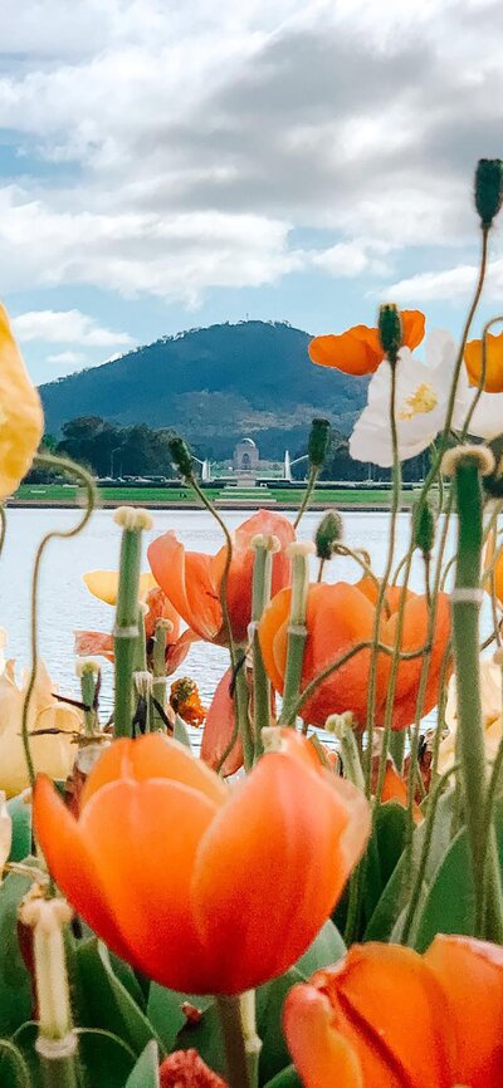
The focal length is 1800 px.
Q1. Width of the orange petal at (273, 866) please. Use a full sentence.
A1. For the orange petal at (273, 866), the width is 3.2 centimeters.

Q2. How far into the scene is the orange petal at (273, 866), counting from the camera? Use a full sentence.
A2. From the lens, the orange petal at (273, 866) is about 40.0 centimeters away.

